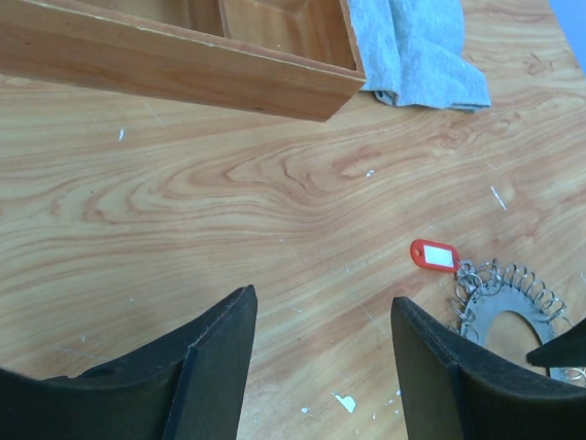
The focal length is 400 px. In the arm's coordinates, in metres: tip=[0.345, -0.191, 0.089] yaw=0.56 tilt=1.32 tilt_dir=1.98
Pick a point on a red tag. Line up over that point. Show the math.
Red tag: at (431, 255)
Going straight down, the gripper lands at: (246, 335)
Error right in the picture ≈ 0.137 m
Error up in the picture ≈ 0.077 m
Picture right, in the arm's axes = (cos(yaw), sin(yaw)) = (cos(0.56), sin(0.56)) = (0.847, 0.531)
Picture up, in the arm's axes = (-sin(yaw), cos(yaw)) = (-0.531, 0.847)
Move = error right × picture right + error up × picture up = 0.137 × (0.847, 0.531) + 0.077 × (-0.531, 0.847) = (0.075, 0.138) m
New position = tip + move = (0.345, -0.191) + (0.075, 0.138) = (0.420, -0.053) m
Distance to move = √(0.075² + 0.138²) = 0.157 m
Lined up to begin with (within 0.02 m)? 0.157 ≥ 0.02, so no
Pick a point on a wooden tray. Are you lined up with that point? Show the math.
Wooden tray: at (281, 57)
Going straight down, the gripper lands at: (246, 335)
Error right in the picture ≈ -0.015 m (measured in the arm's xy plane; from this camera angle, the point appears right of the landing spot)
Error up in the picture ≈ 0.137 m
Picture right, in the arm's axes = (cos(yaw), sin(yaw)) = (cos(0.56), sin(0.56)) = (0.847, 0.531)
Picture up, in the arm's axes = (-sin(yaw), cos(yaw)) = (-0.531, 0.847)
Move = error right × picture right + error up × picture up = -0.015 × (0.847, 0.531) + 0.137 × (-0.531, 0.847) = (-0.085, 0.108) m
New position = tip + move = (0.345, -0.191) + (-0.085, 0.108) = (0.260, -0.083) m
Distance to move = √((-0.085)² + 0.108²) = 0.137 m
Lined up (within 0.02 m)? 0.137 ≥ 0.02, so no
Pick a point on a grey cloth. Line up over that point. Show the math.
Grey cloth: at (410, 38)
Going straight down, the gripper lands at: (246, 335)
Error right in the picture ≈ 0.101 m
Error up in the picture ≈ 0.249 m
Picture right, in the arm's axes = (cos(yaw), sin(yaw)) = (cos(0.56), sin(0.56)) = (0.847, 0.531)
Picture up, in the arm's axes = (-sin(yaw), cos(yaw)) = (-0.531, 0.847)
Move = error right × picture right + error up × picture up = 0.101 × (0.847, 0.531) + 0.249 × (-0.531, 0.847) = (-0.047, 0.265) m
New position = tip + move = (0.345, -0.191) + (-0.047, 0.265) = (0.298, 0.074) m
Distance to move = √((-0.047)² + 0.265²) = 0.269 m
Lined up to begin with (within 0.02 m)? 0.269 ≥ 0.02, so no
